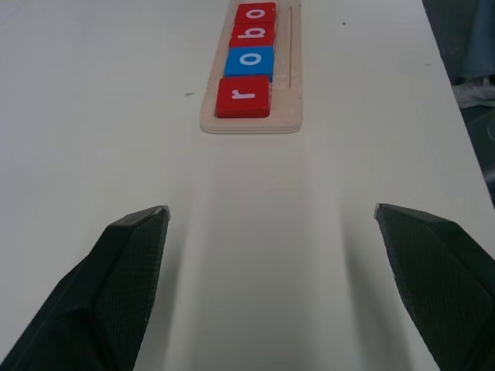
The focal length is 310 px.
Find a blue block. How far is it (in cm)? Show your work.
Location: (244, 61)
Edge pixels: (226, 58), (273, 64)
Apparent size = √((273 − 226)² + (64 − 58)²) = 47 px
Real size ≈ 3.1 cm
Depth = focal length × real size ÷ apparent size = 310 × 3.1 ÷ 47 = 20.4 cm
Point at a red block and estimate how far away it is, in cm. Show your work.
Location: (243, 98)
Edge pixels: (217, 96), (269, 96)
Apparent size = 269 − 217 = 52 px
Real size ≈ 3.0 cm
Depth = focal length × real size ÷ apparent size = 310 × 3.0 ÷ 52 = 17.9 cm
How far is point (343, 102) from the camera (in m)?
0.186
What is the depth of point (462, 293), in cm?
6.6
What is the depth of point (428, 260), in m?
0.077
